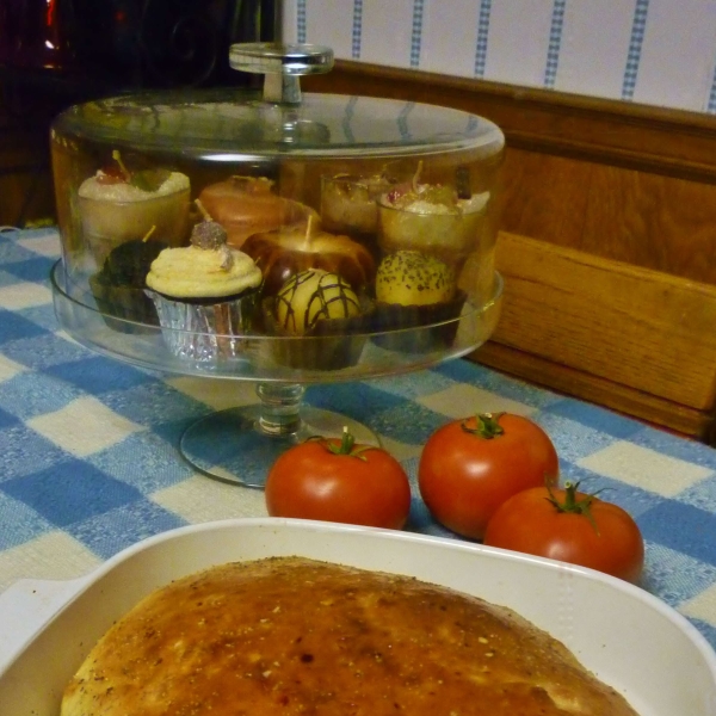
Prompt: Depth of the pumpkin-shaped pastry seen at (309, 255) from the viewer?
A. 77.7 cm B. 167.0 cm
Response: A.

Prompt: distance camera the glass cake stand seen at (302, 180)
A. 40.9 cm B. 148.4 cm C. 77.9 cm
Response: C.

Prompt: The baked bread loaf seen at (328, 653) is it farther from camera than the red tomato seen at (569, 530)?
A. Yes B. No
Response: B.

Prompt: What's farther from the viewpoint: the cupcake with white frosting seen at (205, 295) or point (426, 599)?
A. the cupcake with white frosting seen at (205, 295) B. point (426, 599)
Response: A.

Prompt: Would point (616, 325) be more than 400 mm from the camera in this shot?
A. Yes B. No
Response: A.

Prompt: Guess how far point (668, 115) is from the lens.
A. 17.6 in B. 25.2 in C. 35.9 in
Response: C.

